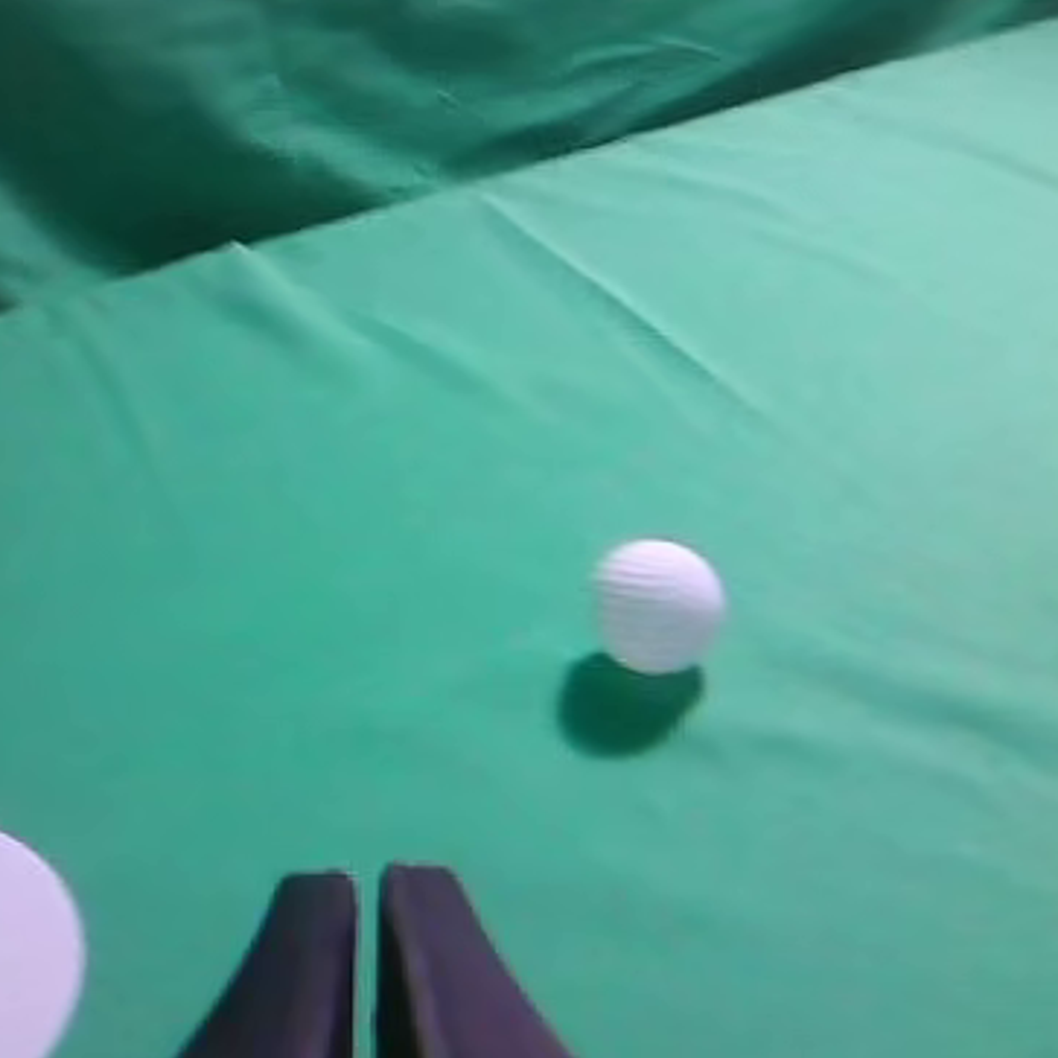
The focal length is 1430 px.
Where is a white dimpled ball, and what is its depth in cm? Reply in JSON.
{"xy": [660, 593], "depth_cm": 41.9}
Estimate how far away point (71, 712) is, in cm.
47.0
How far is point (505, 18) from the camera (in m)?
0.78
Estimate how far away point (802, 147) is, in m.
0.76
